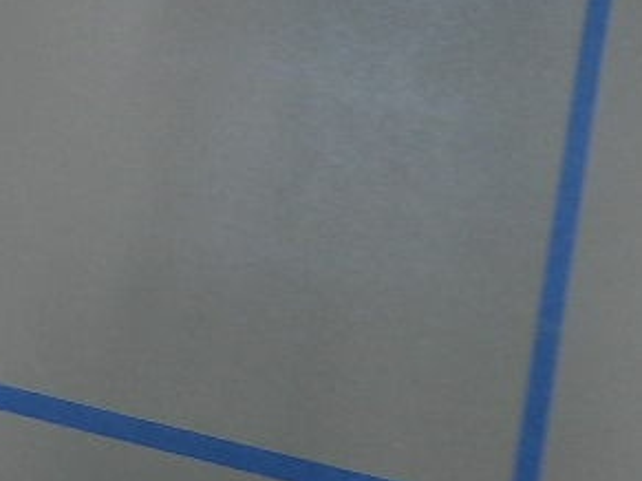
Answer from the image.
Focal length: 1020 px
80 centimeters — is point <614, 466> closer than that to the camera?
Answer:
Yes
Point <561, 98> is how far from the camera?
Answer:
44.9 centimeters
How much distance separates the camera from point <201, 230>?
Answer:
42.4 centimeters
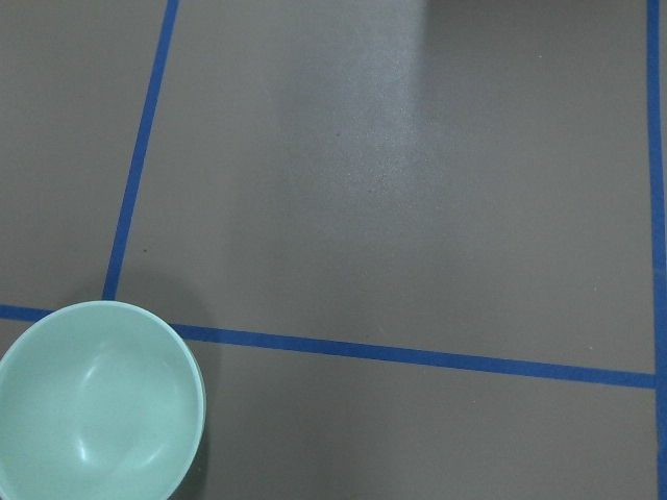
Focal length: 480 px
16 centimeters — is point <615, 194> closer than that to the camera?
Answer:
No
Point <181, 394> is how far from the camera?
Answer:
33.1 centimeters
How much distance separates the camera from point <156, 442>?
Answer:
33.0 centimeters
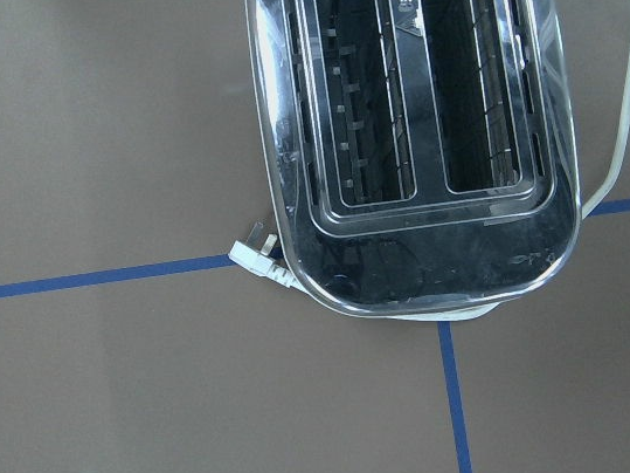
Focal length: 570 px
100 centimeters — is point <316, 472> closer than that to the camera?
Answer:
Yes
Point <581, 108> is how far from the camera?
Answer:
45.8 centimeters
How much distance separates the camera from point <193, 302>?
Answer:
46.4 centimeters
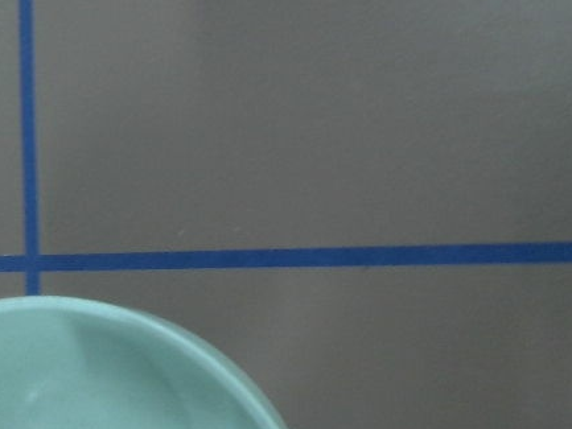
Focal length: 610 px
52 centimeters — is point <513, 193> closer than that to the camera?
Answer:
Yes
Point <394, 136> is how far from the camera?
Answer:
31.6 centimeters
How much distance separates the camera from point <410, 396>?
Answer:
30.4 centimeters
